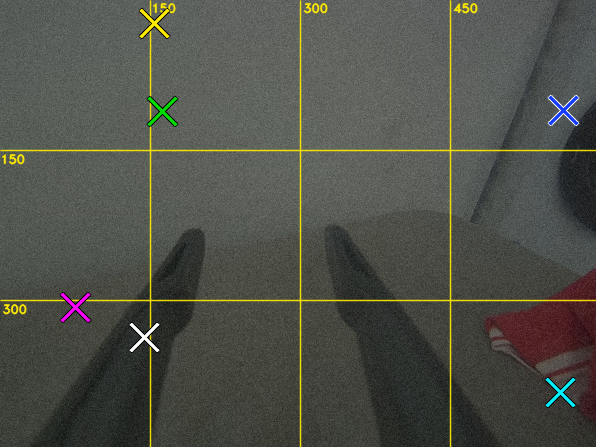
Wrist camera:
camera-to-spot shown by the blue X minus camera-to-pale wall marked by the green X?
~0.422 m
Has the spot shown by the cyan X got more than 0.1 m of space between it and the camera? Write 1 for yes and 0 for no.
1
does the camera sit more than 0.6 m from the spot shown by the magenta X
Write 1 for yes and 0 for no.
0
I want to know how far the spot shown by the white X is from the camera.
~0.065 m
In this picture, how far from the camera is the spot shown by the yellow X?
~0.367 m
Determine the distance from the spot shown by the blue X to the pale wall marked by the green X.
~1.028 m
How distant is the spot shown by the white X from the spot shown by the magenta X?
~0.271 m
